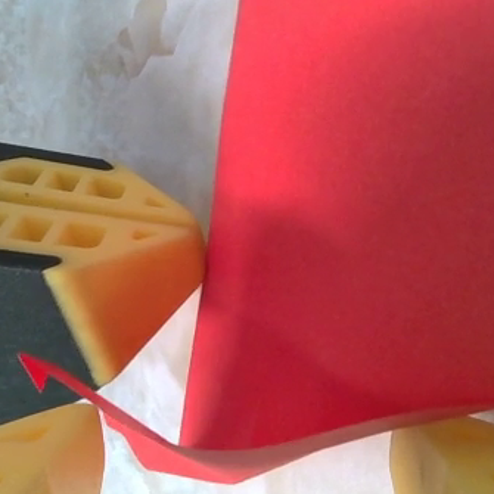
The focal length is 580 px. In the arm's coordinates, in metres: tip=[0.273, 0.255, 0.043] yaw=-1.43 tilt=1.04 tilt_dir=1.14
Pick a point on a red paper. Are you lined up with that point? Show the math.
Red paper: at (440, 15)
Spot straight below the gripper: (316, 414)
Gap right in the image ≈ 0.028 m
Gap up in the image ≈ 0.062 m
Image right, in the arm's axes = (cos(yaw), sin(yaw)) = (cos(-1.43), sin(-1.43)) = (0.140, -0.990)
Image up, in the arm's axes = (-sin(yaw), cos(yaw)) = (0.990, 0.140)
Move = gap right × image right + gap up × image up = 0.028 × (0.140, -0.990) + 0.062 × (0.990, 0.140) = (0.065, -0.019) m
New position = tip + move = (0.273, 0.255) + (0.065, -0.019) = (0.338, 0.236) m
Distance to move = √(0.065² + (-0.019)²) = 0.068 m
Lined up (within 0.02 m)? 0.068 ≥ 0.02, so no
